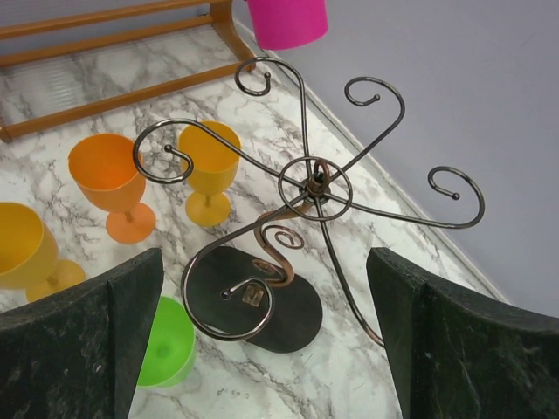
Question: Any idea how far the rack hub at pixel x=314, y=185 is from the spot at x=360, y=198? Answer in cm.
Answer: 43.6 centimeters

Question: Quick one: the pink bowl at pixel x=287, y=19 or the spot at x=86, y=65, which is farther out from the camera?
Answer: the spot at x=86, y=65

Question: Estimate the distance between the camera and the rack hub at pixel x=314, y=185. Answer in cm.
Answer: 24.6 centimeters

Question: What is the distance between the pink bowl at pixel x=287, y=19 and the spot at x=86, y=65, measured point to point? Answer in cm.
Answer: 53.6 centimeters

Question: Depth to the spot at x=360, y=198, please. Answer in cm.
Answer: 66.3 centimeters

Question: Determine whether the spot at x=286, y=338 is positioned at a distance of less than 24 centimeters from the camera. (Y/N)
Answer: N

Question: Next: the spot at x=478, y=17 or the spot at x=489, y=217, which is closer to the camera?
Answer: the spot at x=478, y=17

Question: What depth does the camera see the spot at x=461, y=282 at? Answer in cm.
Answer: 61.9 centimeters

